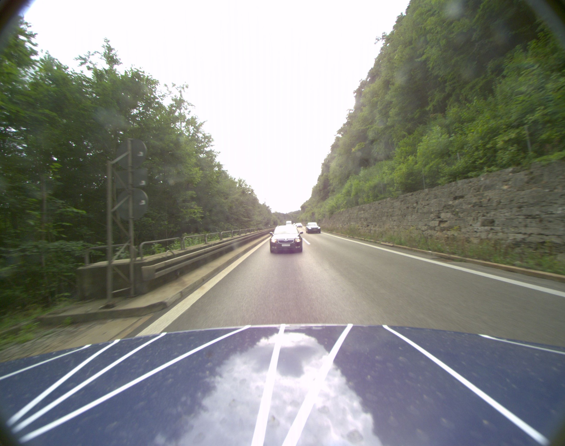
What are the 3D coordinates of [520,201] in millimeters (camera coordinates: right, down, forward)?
(7675, -752, 6435)

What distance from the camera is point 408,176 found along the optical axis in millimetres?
13593

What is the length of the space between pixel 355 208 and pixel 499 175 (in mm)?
15507

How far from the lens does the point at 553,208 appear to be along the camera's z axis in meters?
5.59

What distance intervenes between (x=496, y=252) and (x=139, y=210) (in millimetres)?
10482

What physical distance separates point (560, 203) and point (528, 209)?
0.71 meters

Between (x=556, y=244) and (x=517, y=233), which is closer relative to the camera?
(x=556, y=244)

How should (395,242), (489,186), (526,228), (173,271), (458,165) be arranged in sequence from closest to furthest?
(173,271) < (526,228) < (489,186) < (458,165) < (395,242)

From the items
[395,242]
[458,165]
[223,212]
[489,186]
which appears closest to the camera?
[489,186]

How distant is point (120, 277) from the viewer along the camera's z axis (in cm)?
419

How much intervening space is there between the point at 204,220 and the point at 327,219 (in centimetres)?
2402

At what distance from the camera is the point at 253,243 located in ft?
51.7

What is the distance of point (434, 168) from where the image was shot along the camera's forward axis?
11.1 m

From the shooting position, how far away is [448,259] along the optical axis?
25.0 ft

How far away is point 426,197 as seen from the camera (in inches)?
434

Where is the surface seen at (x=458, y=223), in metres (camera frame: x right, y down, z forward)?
(7.57, -0.07, 8.60)

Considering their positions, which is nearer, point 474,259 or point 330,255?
point 474,259

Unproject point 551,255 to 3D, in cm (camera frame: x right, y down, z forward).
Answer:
(676, 77, 501)

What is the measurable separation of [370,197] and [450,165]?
894 centimetres

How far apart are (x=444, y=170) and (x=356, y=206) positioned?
11.6 metres

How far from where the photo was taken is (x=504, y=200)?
22.7 feet

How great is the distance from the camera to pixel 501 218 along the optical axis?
688 centimetres

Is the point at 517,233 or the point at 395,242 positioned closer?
the point at 517,233
